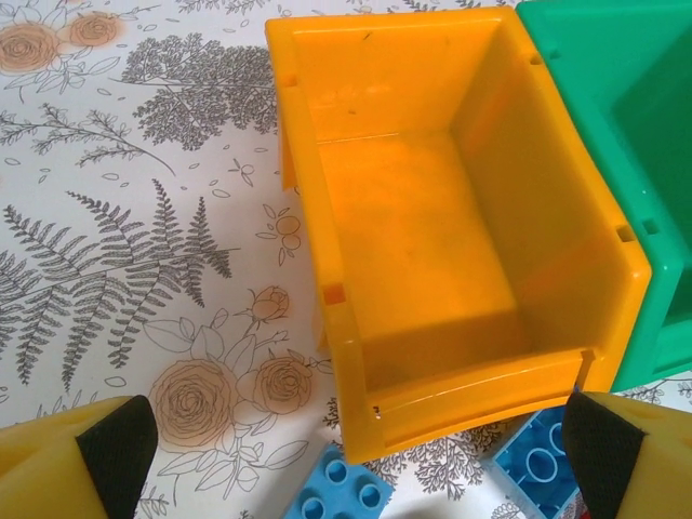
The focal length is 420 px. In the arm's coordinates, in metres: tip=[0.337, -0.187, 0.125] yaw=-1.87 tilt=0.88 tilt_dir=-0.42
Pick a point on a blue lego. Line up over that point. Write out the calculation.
Blue lego: at (340, 491)
Where the gripper would land: (323, 432)
Offset right in the picture ≈ 0.006 m
Offset up in the picture ≈ -0.022 m
Picture right, in the arm's axes = (cos(yaw), sin(yaw)) = (cos(-1.87), sin(-1.87)) = (-0.295, -0.956)
Picture up, in the arm's axes = (-sin(yaw), cos(yaw)) = (0.956, -0.295)
Move = offset right * picture right + offset up * picture up = 0.006 * (-0.295, -0.956) + (-0.022) * (0.956, -0.295) = (-0.023, 0.001) m
Goal = tip + move = (0.337, -0.187) + (-0.023, 0.001) = (0.314, -0.186) m
Length of the move = sqrt((-0.023)^2 + 0.001^2) = 0.023 m
Lined up already (within 0.02 m)? 0.023 >= 0.02, so no
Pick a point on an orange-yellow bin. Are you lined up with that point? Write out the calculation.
Orange-yellow bin: at (481, 267)
Where the gripper would land: (323, 432)
Offset right in the picture ≈ 0.085 m
Offset up in the picture ≈ 0.084 m
Picture right, in the arm's axes = (cos(yaw), sin(yaw)) = (cos(-1.87), sin(-1.87)) = (-0.295, -0.956)
Picture up, in the arm's axes = (-sin(yaw), cos(yaw)) = (0.956, -0.295)
Move = offset right * picture right + offset up * picture up = 0.085 * (-0.295, -0.956) + 0.084 * (0.956, -0.295) = (0.055, -0.106) m
Goal = tip + move = (0.337, -0.187) + (0.055, -0.106) = (0.392, -0.293) m
Length of the move = sqrt(0.055^2 + (-0.106)^2) = 0.119 m
Lined up (within 0.02 m)? 0.119 >= 0.02, so no
